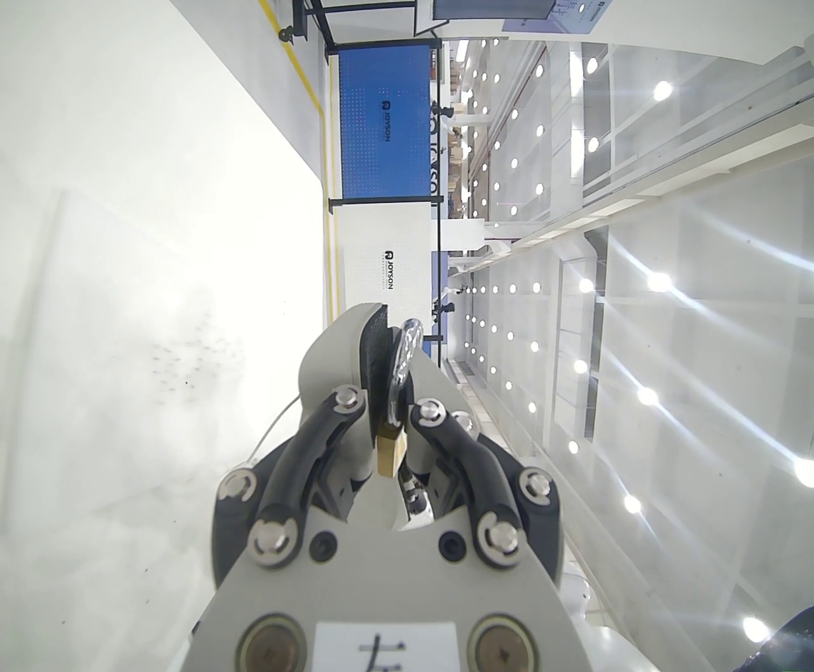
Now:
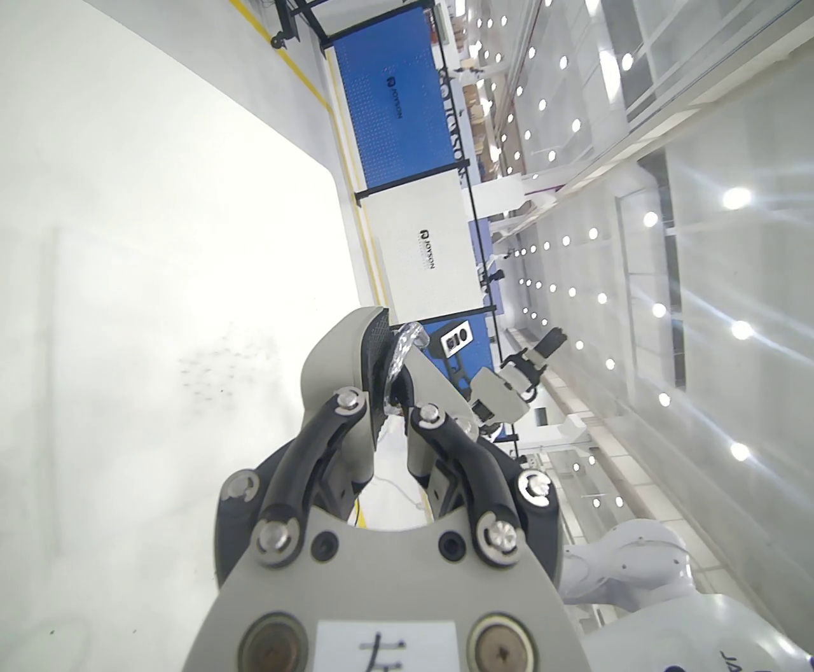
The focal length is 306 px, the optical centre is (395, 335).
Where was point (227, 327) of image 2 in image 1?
[204, 318]
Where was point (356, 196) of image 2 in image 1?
[330, 202]
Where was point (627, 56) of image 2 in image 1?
[594, 139]
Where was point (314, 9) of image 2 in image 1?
[328, 15]
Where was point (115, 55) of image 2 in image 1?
[157, 29]
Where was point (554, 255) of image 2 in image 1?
[500, 299]
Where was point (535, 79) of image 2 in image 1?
[512, 138]
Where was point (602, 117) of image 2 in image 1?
[562, 187]
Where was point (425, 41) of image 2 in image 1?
[425, 77]
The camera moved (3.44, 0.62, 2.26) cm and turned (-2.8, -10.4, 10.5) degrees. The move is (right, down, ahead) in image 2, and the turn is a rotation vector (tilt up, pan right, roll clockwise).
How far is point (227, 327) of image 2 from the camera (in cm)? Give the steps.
Same point in image 1: (204, 318)
Lens distortion: small
Corrected for the turn = (204, 318) rotated by (2.8, 10.4, -10.5) degrees = (272, 332)
Shift in x = 272 - 227 = 45 px
Pixels from centre = 272 - 395 = -123 px
Depth = (focal length * move right - pixels from centre * move ahead) / shift = (306 * 3.44 - (-123) * 2.26) / 45 = (1052.64 - (-277.98)) / 45 = 1330.62 / 45 = 29.6 cm
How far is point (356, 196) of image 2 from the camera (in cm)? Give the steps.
Same point in image 1: (330, 202)
Lens distortion: small
Corrected for the turn = (330, 202) rotated by (2.8, 10.4, -10.5) degrees = (361, 197)
Shift in x = 361 - 356 = 5 px, too small to triangulate
Depth: about 294.2 cm
